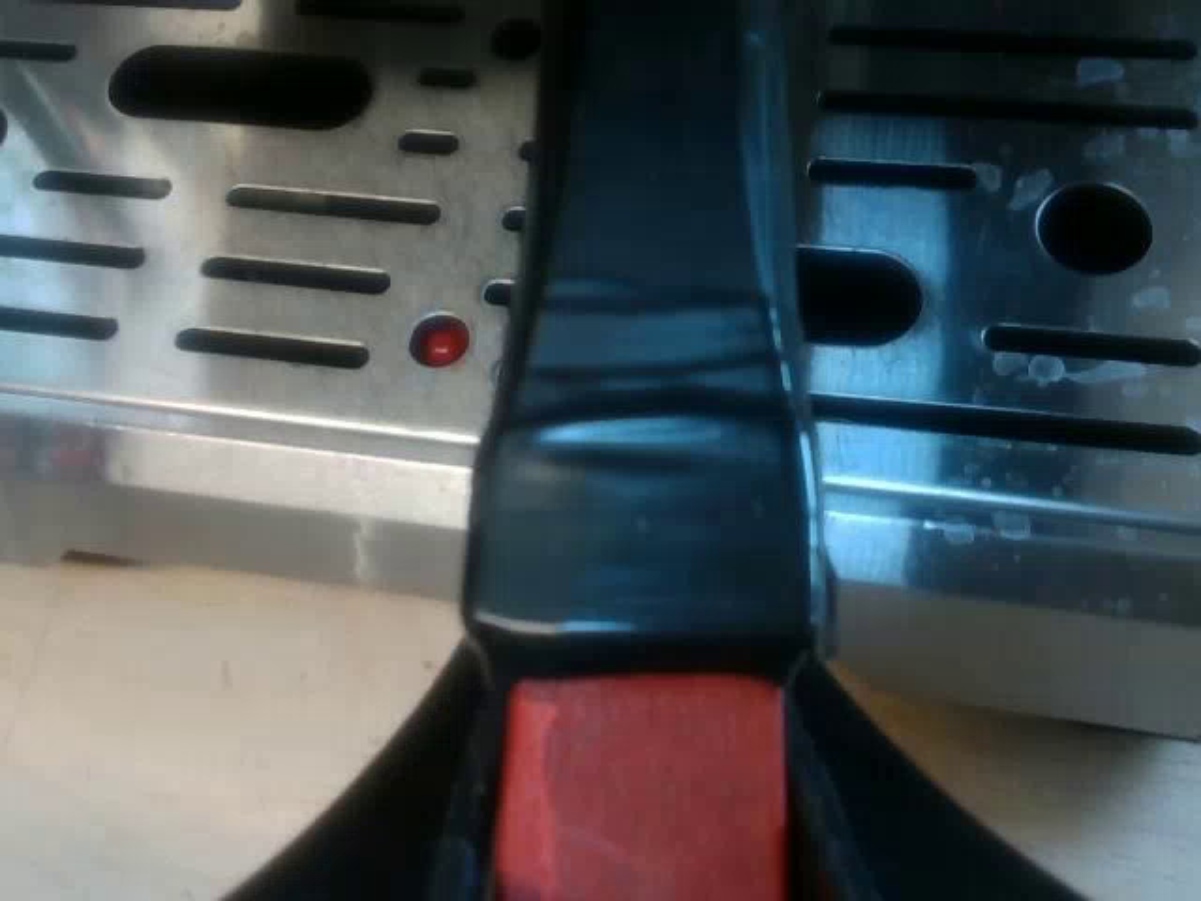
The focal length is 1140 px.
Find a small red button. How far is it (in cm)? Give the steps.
Location: (440, 344)
Opposite edges: (411, 341), (468, 341)
Size in pixels = 468 − 411 = 57 px
Actual size ≈ 1.1 cm
Distance = focal length × actual size ÷ size in pixels = 1140 × 1.1 ÷ 57 = 22.0 cm
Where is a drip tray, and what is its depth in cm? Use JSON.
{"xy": [995, 432], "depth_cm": 19.2}
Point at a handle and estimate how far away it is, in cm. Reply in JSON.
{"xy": [648, 338], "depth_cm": 10.7}
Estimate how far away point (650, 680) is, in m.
0.091
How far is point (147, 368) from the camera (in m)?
0.217
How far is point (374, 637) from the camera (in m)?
0.250
